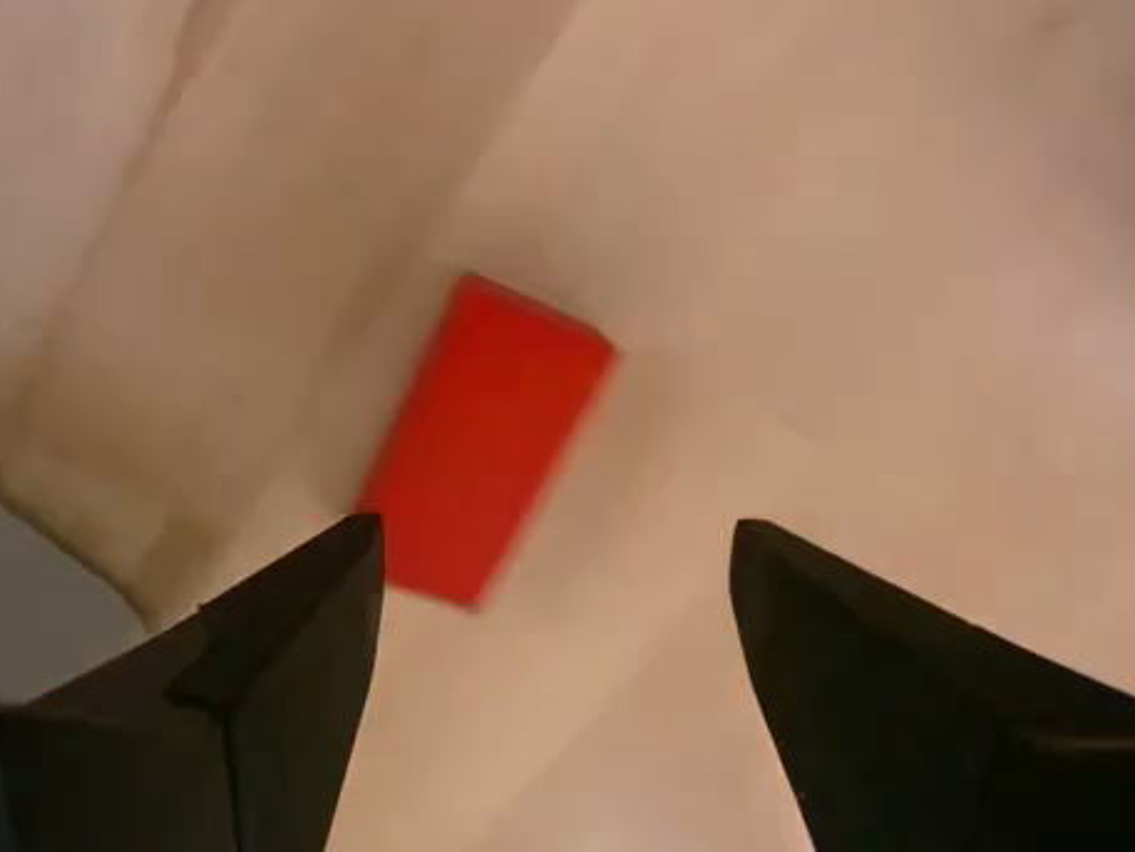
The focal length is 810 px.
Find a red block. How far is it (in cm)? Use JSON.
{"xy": [515, 366], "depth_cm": 15.1}
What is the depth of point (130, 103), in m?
0.133
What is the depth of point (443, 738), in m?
0.194
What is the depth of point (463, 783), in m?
0.201
